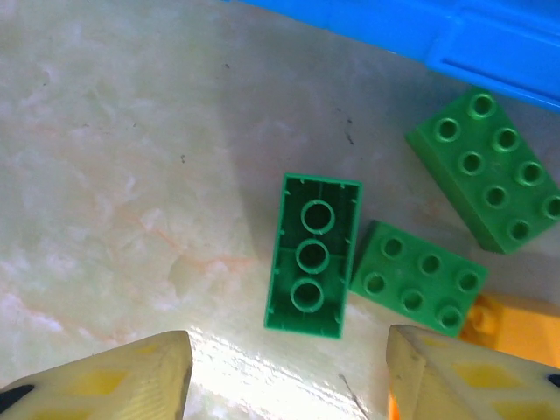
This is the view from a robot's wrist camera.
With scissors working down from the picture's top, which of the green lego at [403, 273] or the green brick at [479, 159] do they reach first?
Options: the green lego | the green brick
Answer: the green brick
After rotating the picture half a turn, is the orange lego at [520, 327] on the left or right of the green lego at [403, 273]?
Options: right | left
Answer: left
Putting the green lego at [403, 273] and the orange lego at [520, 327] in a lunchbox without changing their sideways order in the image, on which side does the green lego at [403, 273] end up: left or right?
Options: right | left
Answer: left
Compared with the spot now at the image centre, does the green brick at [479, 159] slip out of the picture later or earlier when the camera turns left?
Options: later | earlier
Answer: earlier
